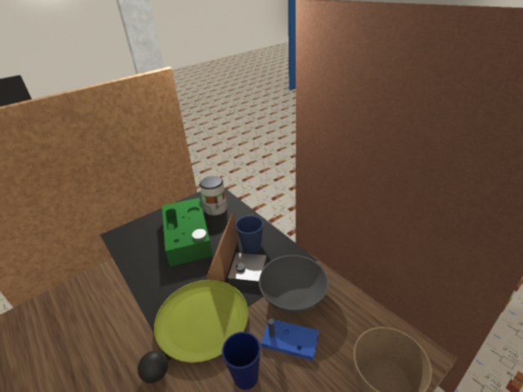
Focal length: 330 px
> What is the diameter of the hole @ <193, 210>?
36 millimetres.
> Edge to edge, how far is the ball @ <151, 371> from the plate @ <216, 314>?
9 millimetres.
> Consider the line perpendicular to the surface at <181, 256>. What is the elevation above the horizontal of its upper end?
0°.
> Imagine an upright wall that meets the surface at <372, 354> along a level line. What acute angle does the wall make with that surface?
18°.
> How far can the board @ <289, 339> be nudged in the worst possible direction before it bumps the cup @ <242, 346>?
42 millimetres.
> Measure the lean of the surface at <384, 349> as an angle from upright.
15°.
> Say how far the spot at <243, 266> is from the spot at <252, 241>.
75 millimetres.
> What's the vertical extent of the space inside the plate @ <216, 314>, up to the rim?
13 millimetres.
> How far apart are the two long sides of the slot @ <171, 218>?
31 millimetres.
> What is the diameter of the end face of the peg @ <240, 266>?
24 millimetres.
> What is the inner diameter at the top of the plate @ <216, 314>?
205 millimetres.
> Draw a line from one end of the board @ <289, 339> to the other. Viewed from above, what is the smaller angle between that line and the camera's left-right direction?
17°.
